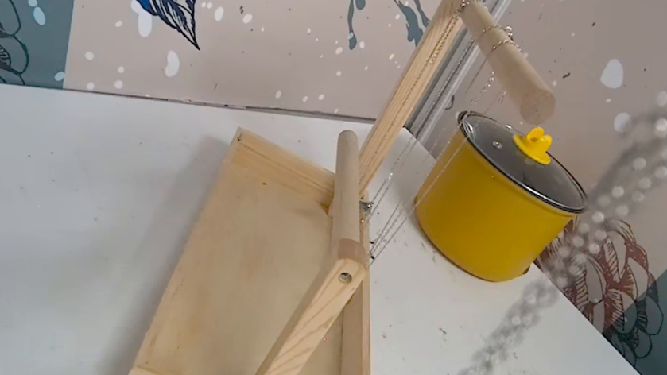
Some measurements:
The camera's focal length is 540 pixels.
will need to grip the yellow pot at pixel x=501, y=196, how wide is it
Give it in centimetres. 16.7 centimetres
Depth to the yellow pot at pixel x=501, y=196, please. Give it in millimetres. 560 millimetres
